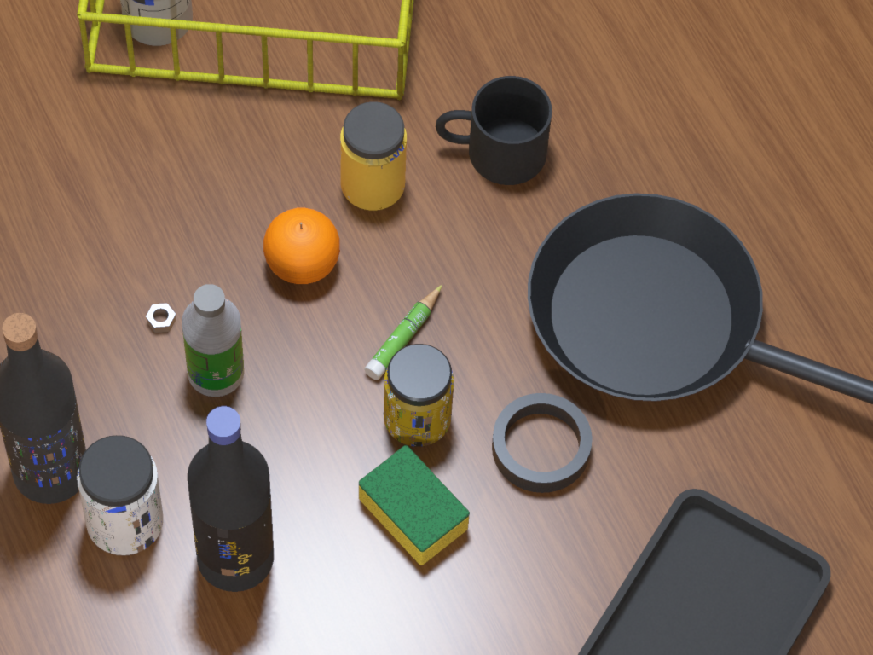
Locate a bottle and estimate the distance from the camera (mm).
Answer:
[231, 507], 2534 mm

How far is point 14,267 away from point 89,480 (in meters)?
0.34

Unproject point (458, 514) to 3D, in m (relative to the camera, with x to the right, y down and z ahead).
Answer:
(0.021, 0.182, 2.706)

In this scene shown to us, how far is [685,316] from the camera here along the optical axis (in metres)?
2.86

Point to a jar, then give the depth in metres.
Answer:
[418,395], 2.692 metres

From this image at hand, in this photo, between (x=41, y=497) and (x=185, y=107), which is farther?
(x=185, y=107)

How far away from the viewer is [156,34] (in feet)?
9.77

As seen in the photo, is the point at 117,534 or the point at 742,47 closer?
the point at 117,534

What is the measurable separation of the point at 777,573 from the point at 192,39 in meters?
0.86

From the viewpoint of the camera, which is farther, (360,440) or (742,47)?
(742,47)

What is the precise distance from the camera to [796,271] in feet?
9.48

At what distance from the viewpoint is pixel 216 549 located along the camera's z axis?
2.62 m

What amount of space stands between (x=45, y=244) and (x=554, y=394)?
1.808ft

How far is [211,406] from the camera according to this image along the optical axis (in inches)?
110.10

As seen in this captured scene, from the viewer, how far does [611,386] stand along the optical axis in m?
2.81

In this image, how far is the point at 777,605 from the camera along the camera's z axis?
271.0cm

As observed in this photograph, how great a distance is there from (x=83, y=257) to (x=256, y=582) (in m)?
0.41

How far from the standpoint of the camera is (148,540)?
8.874 feet

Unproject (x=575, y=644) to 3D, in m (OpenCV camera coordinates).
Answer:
(0.134, 0.307, 2.688)
